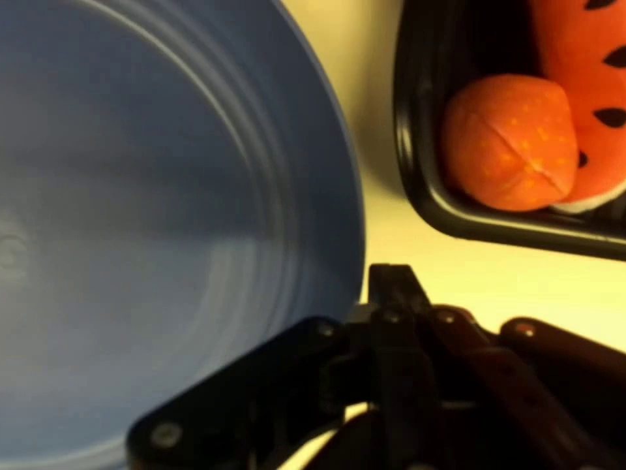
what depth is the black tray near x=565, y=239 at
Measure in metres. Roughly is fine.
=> 0.21 metres
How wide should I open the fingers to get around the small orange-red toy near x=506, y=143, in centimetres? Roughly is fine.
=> 5 centimetres
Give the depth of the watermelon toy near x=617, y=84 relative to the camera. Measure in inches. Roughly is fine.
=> 7 inches
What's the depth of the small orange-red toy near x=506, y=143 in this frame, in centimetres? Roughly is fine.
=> 16 centimetres
